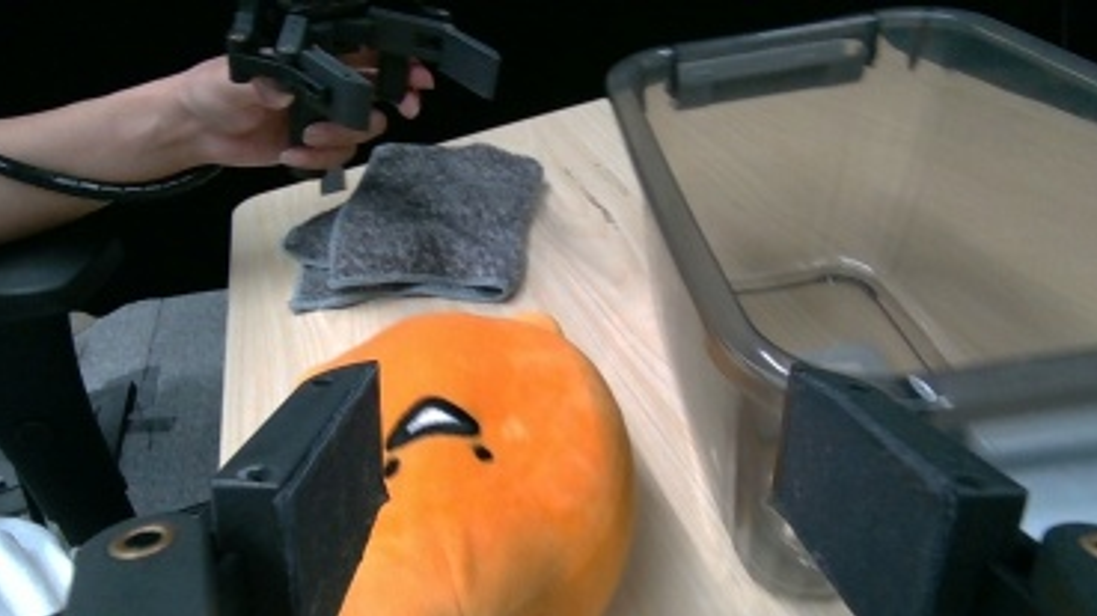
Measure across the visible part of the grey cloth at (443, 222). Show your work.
Real span ~ 16.0 cm
Opposite edges: (292, 230), (529, 218)
Apparent span = sqrt((529 - 292)**2 + (230 - 218)**2) = 237 px
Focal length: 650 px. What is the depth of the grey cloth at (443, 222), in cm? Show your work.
Distance = focal length * real span / apparent span = 650 * 16.0 / 237 = 43.9 cm
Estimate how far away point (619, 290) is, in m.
0.39
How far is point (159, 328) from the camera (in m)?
1.63
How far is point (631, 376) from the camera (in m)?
0.33
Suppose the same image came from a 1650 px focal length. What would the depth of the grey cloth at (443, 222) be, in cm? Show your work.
Distance = focal length * real span / apparent span = 1650 * 16.0 / 237 = 111.4 cm
